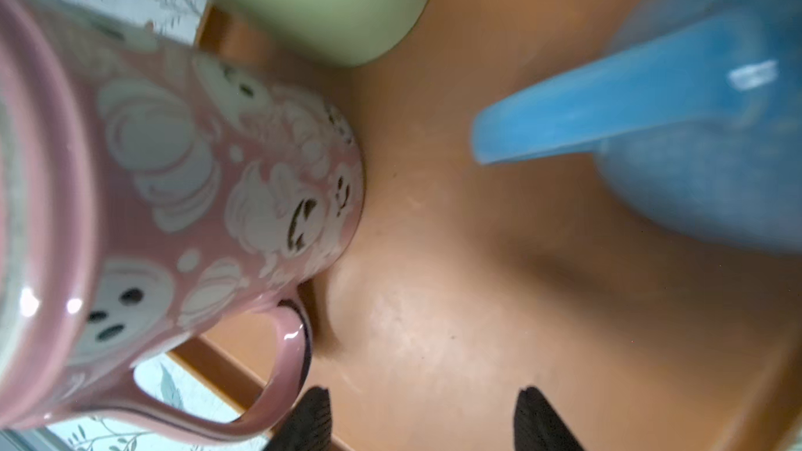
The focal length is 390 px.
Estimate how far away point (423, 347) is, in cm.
16.8
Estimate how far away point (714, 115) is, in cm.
6.4
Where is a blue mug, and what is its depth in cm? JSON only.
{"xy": [787, 107], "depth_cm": 5.5}
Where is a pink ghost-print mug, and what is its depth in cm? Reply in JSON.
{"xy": [124, 192], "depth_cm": 6.9}
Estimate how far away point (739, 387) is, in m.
0.138
